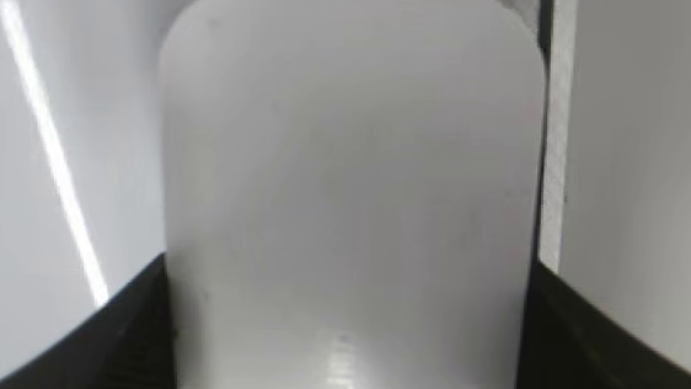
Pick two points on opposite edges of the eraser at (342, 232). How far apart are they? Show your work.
Real span ≈ 6.0 cm
Opposite edges: (166, 232), (533, 232)
Span in the image = 533 − 166 = 367 px
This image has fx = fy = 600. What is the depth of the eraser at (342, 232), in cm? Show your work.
Distance from the camera = focal length × real span / span in the image = 600 × 6.0 / 367 = 9.8 cm
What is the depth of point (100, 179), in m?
0.170
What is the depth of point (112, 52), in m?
0.155
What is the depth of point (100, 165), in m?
0.168
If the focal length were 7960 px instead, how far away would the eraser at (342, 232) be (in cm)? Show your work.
Distance from the camera = focal length × real span / span in the image = 7960 × 6.0 / 367 = 130.1 cm
